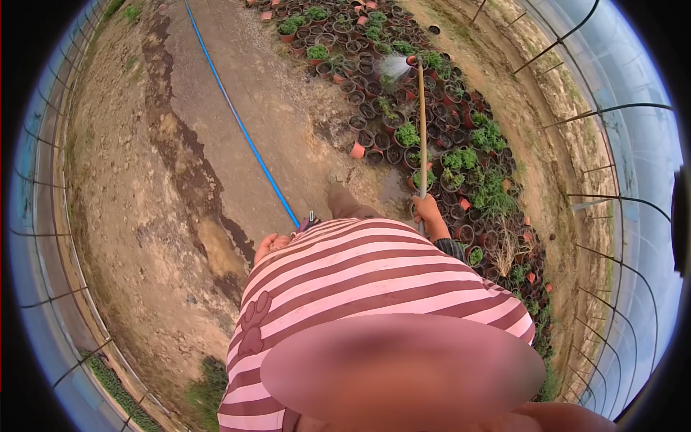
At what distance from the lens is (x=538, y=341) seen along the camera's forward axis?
1.686m

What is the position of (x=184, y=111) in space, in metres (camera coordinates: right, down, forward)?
(-1.366, -0.921, 1.288)

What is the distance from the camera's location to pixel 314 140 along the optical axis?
138.8 cm

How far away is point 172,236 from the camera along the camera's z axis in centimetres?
135.5

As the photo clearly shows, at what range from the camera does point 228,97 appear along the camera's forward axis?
4.305 ft

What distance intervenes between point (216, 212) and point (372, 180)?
3.679ft

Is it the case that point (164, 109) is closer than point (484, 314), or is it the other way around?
point (484, 314)

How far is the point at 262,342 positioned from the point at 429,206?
0.520 m

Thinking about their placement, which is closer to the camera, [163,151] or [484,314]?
[484,314]

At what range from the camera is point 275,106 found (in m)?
1.361

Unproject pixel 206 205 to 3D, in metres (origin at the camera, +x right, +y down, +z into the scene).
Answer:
(-1.038, -0.118, 1.363)

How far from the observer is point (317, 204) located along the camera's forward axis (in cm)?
141.4

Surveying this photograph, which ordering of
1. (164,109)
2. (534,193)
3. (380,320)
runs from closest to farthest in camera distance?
(380,320) < (164,109) < (534,193)

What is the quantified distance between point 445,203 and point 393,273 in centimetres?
139.9

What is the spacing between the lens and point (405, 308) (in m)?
0.183

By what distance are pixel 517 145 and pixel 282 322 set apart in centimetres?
243.9

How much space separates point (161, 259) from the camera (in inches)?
54.92

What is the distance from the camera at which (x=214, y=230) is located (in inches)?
53.86

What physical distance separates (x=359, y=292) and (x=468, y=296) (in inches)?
4.55

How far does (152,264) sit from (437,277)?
2.240 meters

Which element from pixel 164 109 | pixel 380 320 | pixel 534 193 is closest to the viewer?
pixel 380 320

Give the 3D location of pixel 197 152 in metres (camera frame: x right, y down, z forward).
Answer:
(-1.160, -0.527, 1.338)
